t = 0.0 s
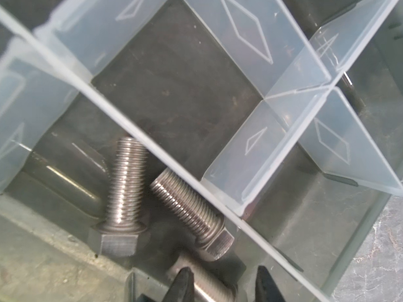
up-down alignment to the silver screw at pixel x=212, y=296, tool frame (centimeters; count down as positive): +3.1
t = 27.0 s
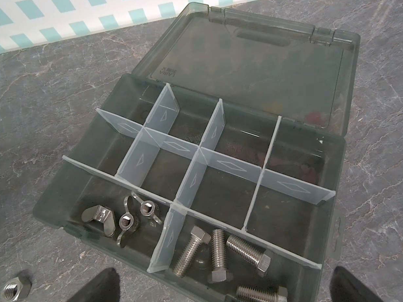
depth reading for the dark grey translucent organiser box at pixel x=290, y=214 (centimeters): 25.9
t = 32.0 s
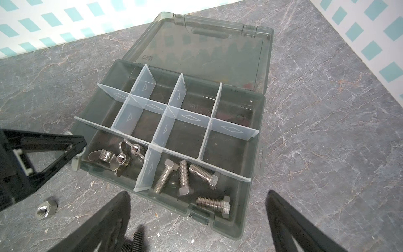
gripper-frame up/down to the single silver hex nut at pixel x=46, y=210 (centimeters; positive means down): +14.3
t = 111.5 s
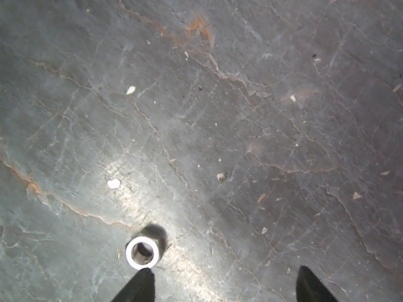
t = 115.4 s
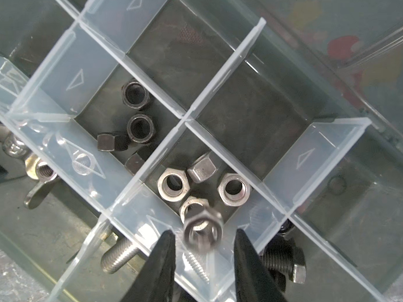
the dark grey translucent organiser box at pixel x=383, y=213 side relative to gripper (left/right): right
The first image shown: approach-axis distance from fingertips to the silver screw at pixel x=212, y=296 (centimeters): 1.5
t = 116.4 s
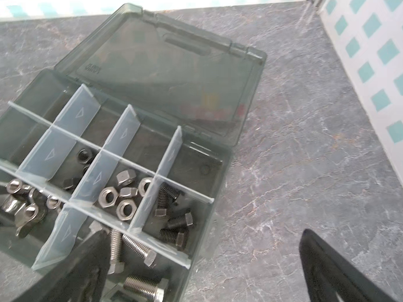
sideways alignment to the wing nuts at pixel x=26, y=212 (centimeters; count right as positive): -21.7
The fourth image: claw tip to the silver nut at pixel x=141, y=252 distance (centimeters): 8.0
